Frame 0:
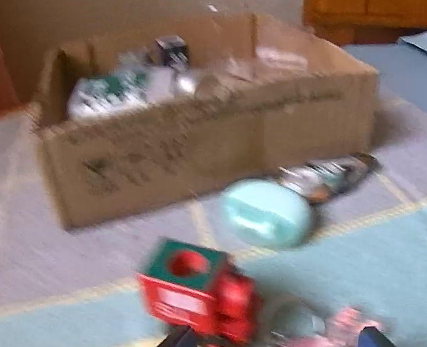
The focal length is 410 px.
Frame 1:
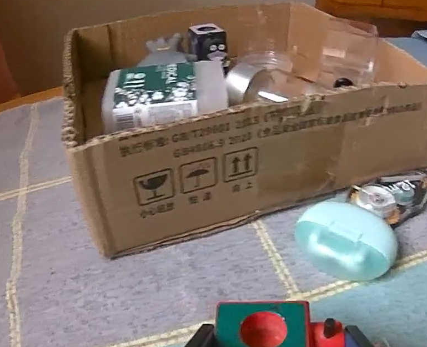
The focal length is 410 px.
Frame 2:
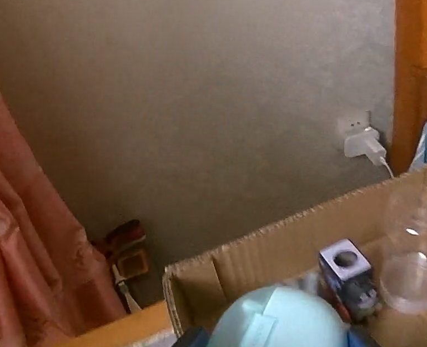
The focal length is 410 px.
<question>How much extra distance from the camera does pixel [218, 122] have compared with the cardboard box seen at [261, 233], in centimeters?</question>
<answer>53.6</answer>
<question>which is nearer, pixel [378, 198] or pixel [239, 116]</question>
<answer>pixel [378, 198]</answer>
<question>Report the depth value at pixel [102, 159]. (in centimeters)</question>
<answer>81.6</answer>
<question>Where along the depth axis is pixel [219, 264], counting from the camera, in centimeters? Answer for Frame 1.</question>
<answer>22.8</answer>
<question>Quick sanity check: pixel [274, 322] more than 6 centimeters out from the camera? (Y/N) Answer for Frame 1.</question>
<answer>Y</answer>
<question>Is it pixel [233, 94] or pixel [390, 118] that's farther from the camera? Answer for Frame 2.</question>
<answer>pixel [390, 118]</answer>
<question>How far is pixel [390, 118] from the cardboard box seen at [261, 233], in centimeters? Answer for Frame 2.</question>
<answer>77.4</answer>
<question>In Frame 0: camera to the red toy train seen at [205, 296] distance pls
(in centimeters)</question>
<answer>16.7</answer>
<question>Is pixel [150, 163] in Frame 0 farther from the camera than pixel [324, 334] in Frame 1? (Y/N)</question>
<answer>Y</answer>
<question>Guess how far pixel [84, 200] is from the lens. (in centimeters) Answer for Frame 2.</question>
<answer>85.0</answer>
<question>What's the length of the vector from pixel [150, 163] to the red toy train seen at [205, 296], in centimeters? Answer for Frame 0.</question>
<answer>12.5</answer>
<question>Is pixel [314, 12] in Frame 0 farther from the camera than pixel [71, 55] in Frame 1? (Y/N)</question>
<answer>Y</answer>
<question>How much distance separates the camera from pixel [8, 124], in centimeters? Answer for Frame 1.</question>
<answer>37.2</answer>
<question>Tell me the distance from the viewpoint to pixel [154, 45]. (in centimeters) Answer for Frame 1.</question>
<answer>37.2</answer>
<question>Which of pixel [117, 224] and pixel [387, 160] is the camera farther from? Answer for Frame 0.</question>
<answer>pixel [387, 160]</answer>
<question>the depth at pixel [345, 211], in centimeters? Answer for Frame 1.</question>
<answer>22.7</answer>
